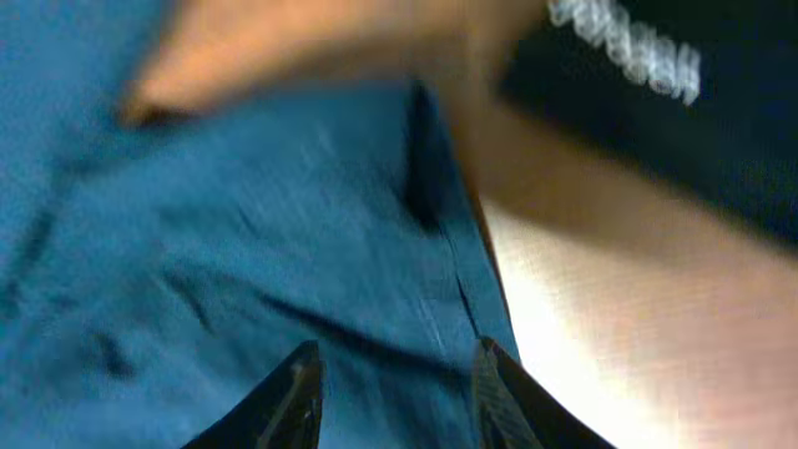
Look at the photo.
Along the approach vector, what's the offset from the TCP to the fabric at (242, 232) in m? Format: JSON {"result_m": 0.082}
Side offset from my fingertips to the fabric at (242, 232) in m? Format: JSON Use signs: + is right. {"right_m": -0.065}
